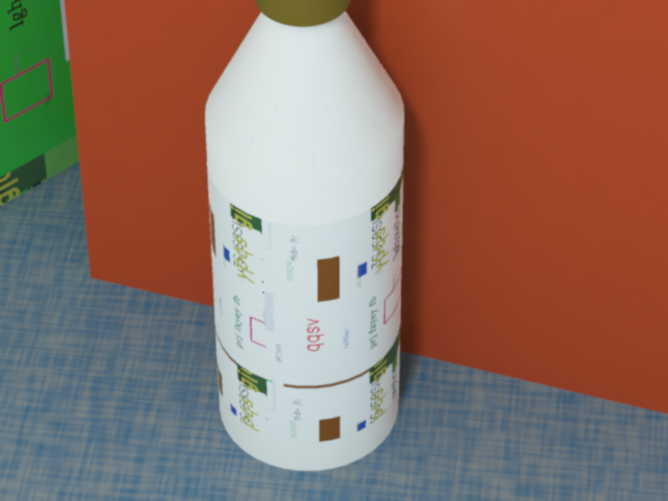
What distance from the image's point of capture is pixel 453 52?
2.844 ft

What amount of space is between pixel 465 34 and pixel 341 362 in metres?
0.120

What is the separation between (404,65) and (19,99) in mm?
188

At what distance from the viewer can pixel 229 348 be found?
909 millimetres

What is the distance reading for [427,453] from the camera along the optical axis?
0.937 meters

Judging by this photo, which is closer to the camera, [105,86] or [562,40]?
[562,40]

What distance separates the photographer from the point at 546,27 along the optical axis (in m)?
0.847

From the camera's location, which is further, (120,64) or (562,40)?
(120,64)

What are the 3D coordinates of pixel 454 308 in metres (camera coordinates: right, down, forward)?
(0.043, 0.021, 0.949)

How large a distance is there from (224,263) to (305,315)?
32 mm

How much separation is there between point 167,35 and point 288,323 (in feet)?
0.354

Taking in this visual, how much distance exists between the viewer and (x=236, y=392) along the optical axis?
3.020ft

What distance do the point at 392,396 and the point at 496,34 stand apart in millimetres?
146

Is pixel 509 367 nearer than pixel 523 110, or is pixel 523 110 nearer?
pixel 523 110

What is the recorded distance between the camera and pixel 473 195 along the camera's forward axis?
908 millimetres

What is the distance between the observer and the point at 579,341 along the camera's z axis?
940 millimetres

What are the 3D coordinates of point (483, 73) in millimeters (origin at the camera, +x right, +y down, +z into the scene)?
(49, -58, 869)

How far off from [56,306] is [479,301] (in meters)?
0.162

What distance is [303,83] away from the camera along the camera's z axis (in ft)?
2.705

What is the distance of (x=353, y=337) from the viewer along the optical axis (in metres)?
0.891

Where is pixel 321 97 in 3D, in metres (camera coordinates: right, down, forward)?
(-0.004, -0.048, 0.827)
